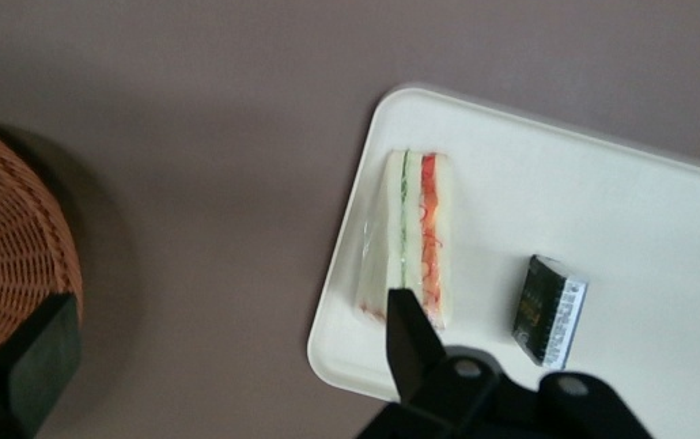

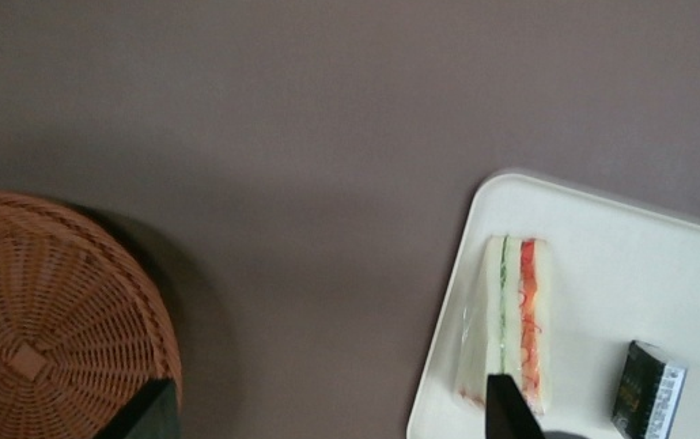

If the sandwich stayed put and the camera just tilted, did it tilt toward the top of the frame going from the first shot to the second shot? yes
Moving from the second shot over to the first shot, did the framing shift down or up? down
